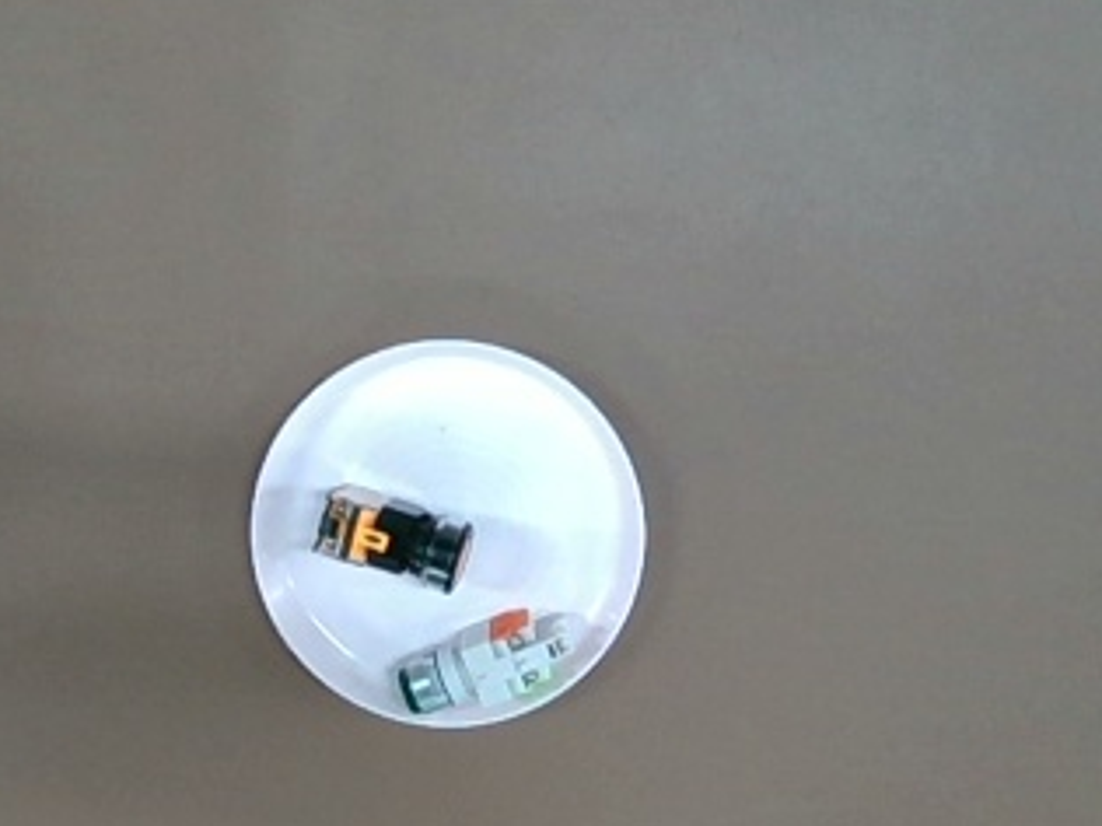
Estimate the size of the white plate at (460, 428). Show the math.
Actual size ≈ 18.3 cm
Edges: (253, 533), (641, 533)
Size in the image = 641 - 253 = 388 px
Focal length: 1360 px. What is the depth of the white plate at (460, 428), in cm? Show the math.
Distance from the camera = focal length × actual size / size in the image = 1360 × 18.3 / 388 = 64.1 cm
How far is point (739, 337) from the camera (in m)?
0.630
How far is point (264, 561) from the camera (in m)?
0.640
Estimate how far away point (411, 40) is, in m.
0.615
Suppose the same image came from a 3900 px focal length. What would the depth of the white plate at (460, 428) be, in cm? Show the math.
Distance from the camera = focal length × actual size / size in the image = 3900 × 18.3 / 388 = 183.9 cm
